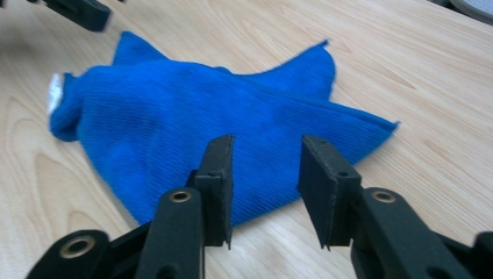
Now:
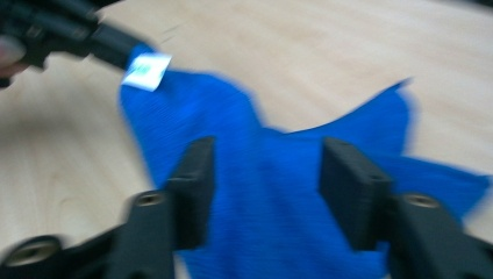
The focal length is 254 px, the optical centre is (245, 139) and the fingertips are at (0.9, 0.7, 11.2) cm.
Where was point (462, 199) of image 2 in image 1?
[374, 140]
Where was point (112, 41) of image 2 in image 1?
out of view
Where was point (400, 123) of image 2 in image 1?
[324, 72]
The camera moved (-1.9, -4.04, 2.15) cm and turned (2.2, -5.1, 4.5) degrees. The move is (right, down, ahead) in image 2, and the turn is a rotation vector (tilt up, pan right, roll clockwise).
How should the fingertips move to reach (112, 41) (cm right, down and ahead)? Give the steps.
Same point in image 1: out of view, so can't triangulate
Estimated depth ≈ 16.8 cm
Right of the camera ≈ -8.9 cm
Down from the camera ≈ -6.6 cm
Offset = (right, down, depth) - fingertips = (-8.9, -6.6, 16.8) - (0.9, 0.7, 11.2) = (-9.8, -7.3, 5.6) cm
Between the fingers? no
